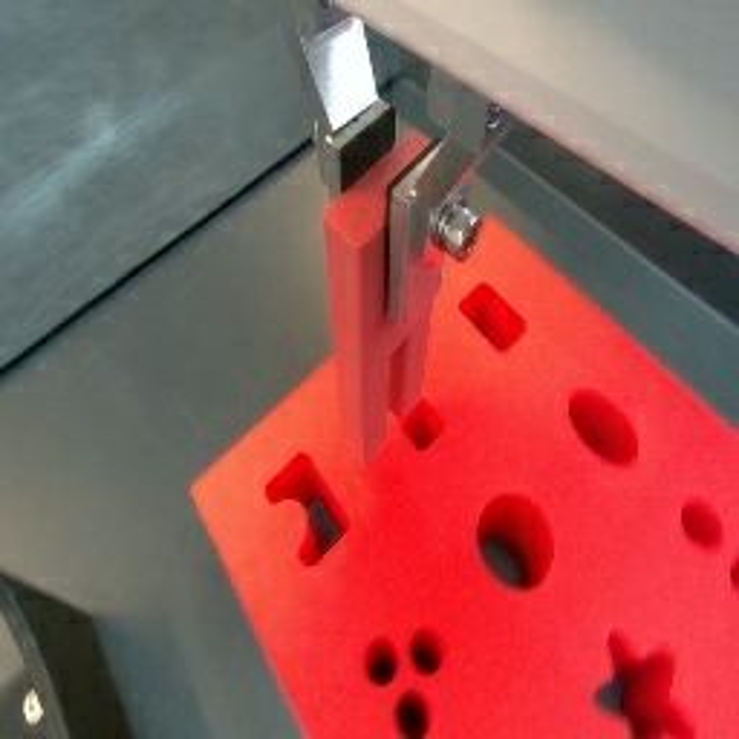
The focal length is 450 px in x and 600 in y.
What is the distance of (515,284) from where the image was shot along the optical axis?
0.278 m

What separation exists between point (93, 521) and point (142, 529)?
34mm

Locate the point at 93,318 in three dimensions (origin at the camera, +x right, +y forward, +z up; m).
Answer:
(-0.213, 0.356, 0.030)

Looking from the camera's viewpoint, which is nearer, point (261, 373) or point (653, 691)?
point (653, 691)

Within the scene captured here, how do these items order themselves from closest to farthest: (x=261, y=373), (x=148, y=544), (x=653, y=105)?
(x=653, y=105), (x=148, y=544), (x=261, y=373)

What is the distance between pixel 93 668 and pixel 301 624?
120 millimetres

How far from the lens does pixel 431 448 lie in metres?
0.237

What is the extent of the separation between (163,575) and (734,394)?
37.3cm

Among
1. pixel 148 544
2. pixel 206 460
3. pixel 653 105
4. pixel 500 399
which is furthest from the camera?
pixel 206 460

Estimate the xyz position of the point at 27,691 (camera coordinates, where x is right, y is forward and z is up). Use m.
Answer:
(-0.181, 0.243, -0.131)

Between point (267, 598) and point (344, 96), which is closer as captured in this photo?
point (344, 96)

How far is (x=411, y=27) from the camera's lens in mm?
86

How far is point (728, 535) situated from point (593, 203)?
0.720ft

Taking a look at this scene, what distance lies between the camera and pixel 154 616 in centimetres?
26.0

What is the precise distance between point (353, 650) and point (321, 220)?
0.266 metres

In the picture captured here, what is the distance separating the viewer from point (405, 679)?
19.2cm

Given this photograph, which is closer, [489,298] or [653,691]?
[653,691]

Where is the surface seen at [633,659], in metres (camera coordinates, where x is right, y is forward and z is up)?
(0.118, 0.193, -0.094)

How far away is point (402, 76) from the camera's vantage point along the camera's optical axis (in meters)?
0.462

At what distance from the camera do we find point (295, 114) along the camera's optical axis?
417 millimetres

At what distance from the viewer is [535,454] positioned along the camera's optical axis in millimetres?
231

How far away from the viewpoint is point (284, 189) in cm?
40.4
